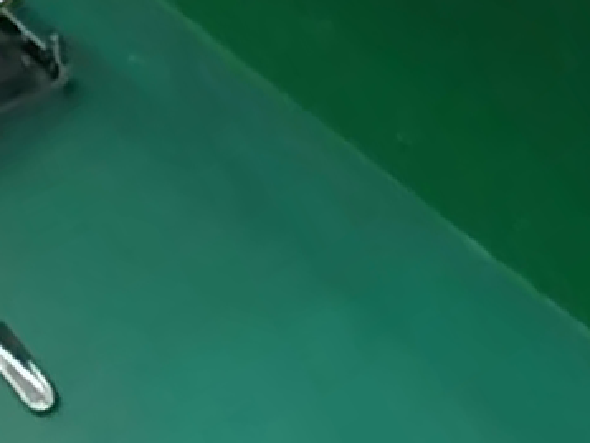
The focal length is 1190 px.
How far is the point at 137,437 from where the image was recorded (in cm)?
29.9

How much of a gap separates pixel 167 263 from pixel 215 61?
8.3 centimetres

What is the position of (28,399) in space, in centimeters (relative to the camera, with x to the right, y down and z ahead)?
(-6.8, 4.6, 30.0)

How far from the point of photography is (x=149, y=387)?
307mm

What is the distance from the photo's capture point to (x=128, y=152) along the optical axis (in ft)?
1.15

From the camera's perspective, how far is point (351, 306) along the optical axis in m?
0.32

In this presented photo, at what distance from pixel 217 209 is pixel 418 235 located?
0.190ft

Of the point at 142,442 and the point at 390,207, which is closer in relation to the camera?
the point at 142,442

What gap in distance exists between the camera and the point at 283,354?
31.3cm

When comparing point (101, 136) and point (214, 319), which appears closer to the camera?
point (214, 319)

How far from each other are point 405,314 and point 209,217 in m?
0.06

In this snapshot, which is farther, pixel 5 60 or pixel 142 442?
pixel 5 60

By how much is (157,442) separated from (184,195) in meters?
0.08

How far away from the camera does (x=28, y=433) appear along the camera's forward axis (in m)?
0.29

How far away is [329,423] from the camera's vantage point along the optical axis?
304 millimetres

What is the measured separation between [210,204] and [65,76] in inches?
2.38

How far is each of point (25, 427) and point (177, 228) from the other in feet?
0.24

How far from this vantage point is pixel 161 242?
33.3 cm

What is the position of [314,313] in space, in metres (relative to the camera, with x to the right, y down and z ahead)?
(0.005, 0.025, 0.322)

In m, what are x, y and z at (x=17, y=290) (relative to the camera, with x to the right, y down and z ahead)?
(-0.075, 0.019, 0.316)

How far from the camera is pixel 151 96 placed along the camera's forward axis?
0.37 metres
